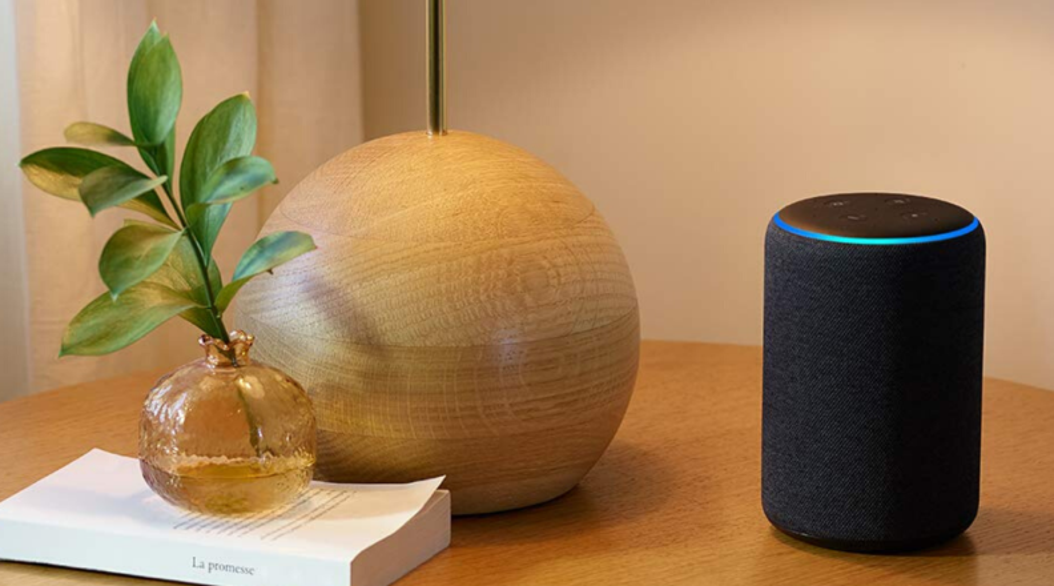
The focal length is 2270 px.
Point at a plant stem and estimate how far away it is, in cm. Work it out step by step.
Position in the image: (212, 308)
Edges: (153, 151), (262, 454)
Apparent size = √((262 − 153)² + (454 − 151)²) = 322 px
Physical size ≈ 14.8 cm
Depth = focal length × physical size / apparent size = 2270 × 14.8 / 322 = 104.3 cm
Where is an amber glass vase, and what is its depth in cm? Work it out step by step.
Position in the image: (228, 433)
Edges: (140, 426), (314, 440)
Apparent size = √((314 − 140)² + (440 − 426)²) = 175 px
Physical size ≈ 8.1 cm
Depth = focal length × physical size / apparent size = 2270 × 8.1 / 175 = 105.1 cm
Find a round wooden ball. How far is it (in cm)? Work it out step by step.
Position in the image: (453, 320)
Edges: (301, 184), (600, 452)
Apparent size = √((600 − 301)² + (452 − 184)²) = 402 px
Physical size ≈ 19.0 cm
Depth = focal length × physical size / apparent size = 2270 × 19.0 / 402 = 107.3 cm
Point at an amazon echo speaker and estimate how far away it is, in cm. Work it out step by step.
Position in the image: (873, 372)
Edges: (868, 550), (876, 193)
Apparent size = √((876 − 868)² + (550 − 193)²) = 357 px
Physical size ≈ 16.2 cm
Depth = focal length × physical size / apparent size = 2270 × 16.2 / 357 = 103.0 cm
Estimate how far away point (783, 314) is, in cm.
104.3
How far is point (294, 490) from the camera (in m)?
1.058
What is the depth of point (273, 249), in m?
1.039
